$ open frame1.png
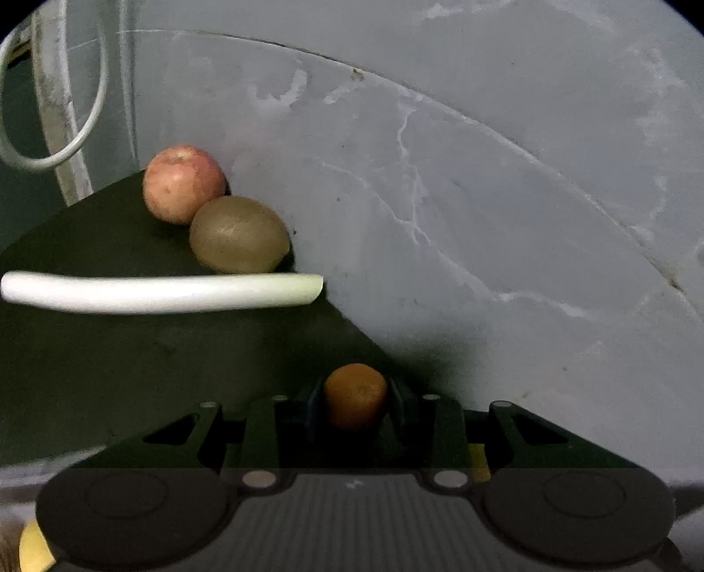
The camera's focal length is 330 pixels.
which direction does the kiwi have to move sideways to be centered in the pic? Right.
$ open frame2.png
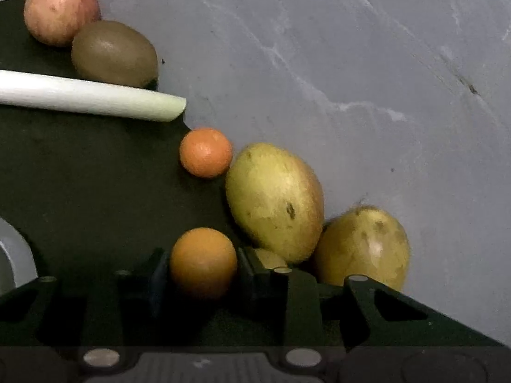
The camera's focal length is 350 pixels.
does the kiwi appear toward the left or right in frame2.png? Left.
